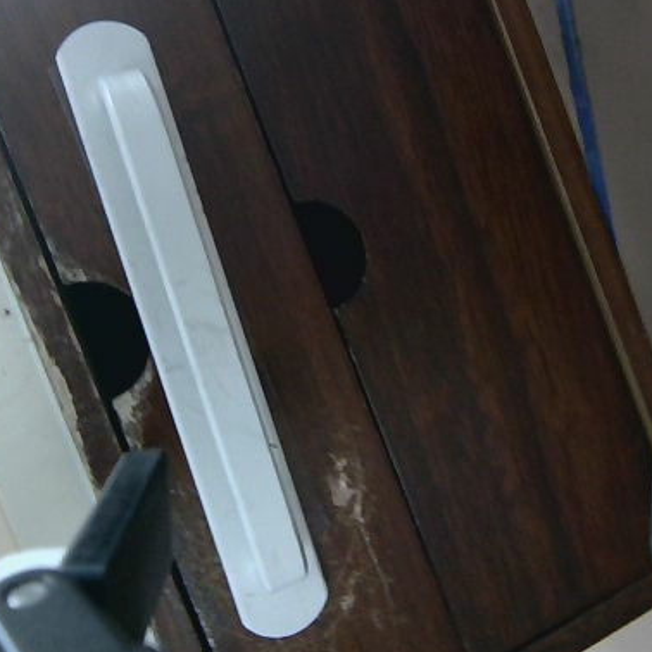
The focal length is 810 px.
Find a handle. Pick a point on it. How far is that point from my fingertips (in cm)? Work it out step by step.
Where the fingertips would meet: at (410, 448), depth ≈ 15.9 cm
Handle: at (192, 359), depth ≈ 23.4 cm
Ahead = object depth - fingertip depth = 23.4 - 15.9 = 7.5 cm
Right of the fingertips ≈ -5.8 cm
Down from the fingertips ≈ -0.8 cm
Straight-line distance = √(ahead² + right² + down²) = √(7.5² + (-5.8)² + (-0.8)²) = 9.5 cm
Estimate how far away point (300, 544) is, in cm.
24.1
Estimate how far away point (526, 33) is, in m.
0.304
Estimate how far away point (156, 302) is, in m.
0.247
